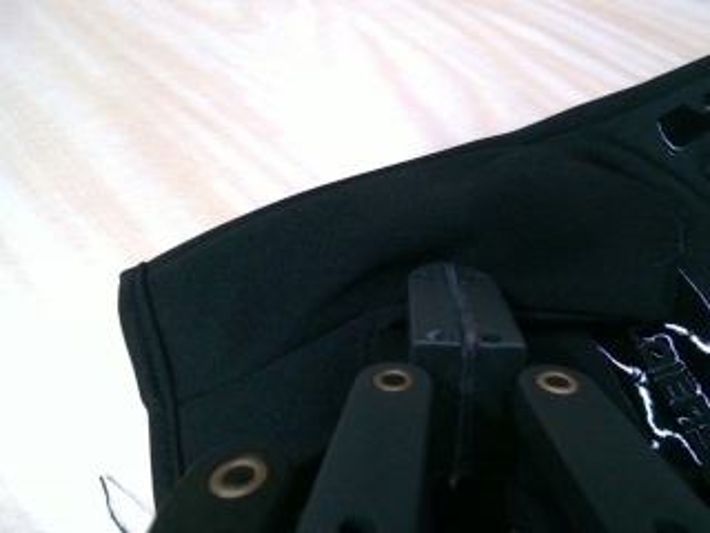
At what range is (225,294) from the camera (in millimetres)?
102

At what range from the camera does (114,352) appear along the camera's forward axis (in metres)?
0.13

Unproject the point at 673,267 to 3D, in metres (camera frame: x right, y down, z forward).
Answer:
(0.070, 0.000, 0.100)

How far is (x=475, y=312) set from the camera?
0.270 ft

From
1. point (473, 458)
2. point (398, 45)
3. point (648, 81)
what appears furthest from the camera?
point (398, 45)

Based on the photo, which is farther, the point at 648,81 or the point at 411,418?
the point at 648,81

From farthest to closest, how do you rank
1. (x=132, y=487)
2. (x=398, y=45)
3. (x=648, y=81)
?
(x=398, y=45)
(x=648, y=81)
(x=132, y=487)

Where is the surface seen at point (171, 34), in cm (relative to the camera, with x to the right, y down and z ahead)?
(-6.2, -7.9, 17.0)

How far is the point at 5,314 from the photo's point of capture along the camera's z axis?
0.14 m

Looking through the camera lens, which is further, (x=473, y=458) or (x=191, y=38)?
(x=191, y=38)

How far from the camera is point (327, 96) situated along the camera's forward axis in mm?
153

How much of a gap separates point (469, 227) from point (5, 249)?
12.9cm

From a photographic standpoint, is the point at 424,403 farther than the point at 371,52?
No

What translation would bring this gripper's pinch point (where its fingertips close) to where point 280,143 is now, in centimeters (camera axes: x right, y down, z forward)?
(-4.1, -4.4, 3.7)

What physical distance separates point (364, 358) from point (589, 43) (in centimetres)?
13.1

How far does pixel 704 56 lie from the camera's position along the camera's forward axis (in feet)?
0.47

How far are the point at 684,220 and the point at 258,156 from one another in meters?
0.12

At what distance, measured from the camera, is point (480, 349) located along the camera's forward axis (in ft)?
0.24

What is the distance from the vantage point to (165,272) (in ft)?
0.35

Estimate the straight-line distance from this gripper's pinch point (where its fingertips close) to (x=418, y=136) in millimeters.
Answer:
56

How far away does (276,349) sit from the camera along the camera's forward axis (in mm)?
97

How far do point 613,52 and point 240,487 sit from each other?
0.538ft

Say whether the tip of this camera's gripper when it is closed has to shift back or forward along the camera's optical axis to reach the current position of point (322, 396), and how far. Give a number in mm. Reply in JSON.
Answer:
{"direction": "back", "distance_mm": 20}

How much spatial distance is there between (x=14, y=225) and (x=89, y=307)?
0.04 m

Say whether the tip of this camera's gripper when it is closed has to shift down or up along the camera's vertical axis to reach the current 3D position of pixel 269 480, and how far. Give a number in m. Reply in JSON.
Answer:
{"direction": "down", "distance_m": 0.018}

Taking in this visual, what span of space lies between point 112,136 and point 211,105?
0.03 metres

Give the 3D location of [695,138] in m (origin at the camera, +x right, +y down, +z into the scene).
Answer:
(0.092, -0.034, 0.121)
